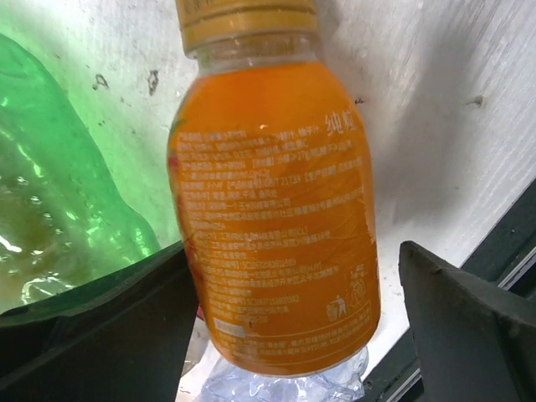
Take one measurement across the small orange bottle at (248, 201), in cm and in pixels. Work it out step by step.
Physical size: about 5.8 cm
Edges: (176, 206), (372, 194)
Size in the image = sqrt((372 - 176)^2 + (206 - 194)^2) = 196 px
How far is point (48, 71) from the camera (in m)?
0.149
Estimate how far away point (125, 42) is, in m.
0.138
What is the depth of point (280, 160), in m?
0.090
